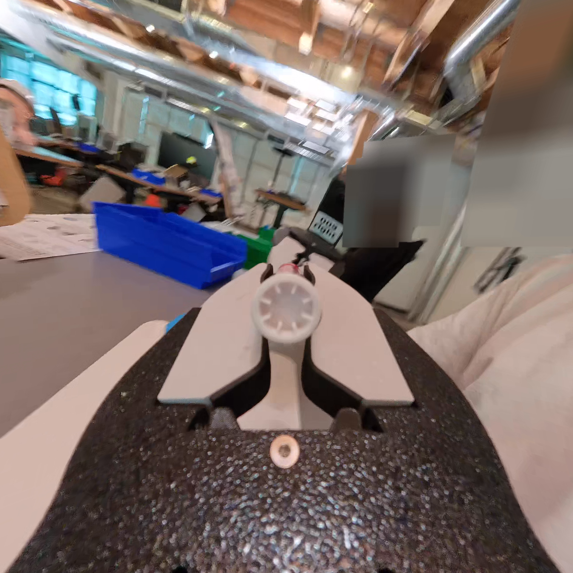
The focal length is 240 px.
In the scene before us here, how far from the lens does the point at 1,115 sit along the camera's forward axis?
1.497m

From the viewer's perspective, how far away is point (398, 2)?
261.3cm

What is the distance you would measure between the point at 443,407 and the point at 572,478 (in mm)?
276

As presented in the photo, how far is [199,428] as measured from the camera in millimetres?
61

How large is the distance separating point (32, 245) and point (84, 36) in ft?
21.965

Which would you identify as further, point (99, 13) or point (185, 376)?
point (99, 13)

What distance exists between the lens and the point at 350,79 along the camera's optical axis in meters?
3.068

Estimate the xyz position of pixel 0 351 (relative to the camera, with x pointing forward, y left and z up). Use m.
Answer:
(0.236, 0.280, -0.063)

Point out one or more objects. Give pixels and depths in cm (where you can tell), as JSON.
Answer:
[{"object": "green bin", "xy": [257, 248]}, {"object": "whiteboard marker", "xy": [286, 313], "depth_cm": 7.1}, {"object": "blue eraser", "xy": [175, 320]}]

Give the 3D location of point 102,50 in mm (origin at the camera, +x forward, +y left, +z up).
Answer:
(4613, 3524, 4532)

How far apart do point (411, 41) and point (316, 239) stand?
12.430 feet

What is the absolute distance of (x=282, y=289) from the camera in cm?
7.2

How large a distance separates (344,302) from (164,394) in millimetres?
68

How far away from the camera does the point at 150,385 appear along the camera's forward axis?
6.6 cm

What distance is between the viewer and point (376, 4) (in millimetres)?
2718

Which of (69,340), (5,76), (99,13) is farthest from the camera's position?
(5,76)

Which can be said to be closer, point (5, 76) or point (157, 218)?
point (157, 218)

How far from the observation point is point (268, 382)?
76mm
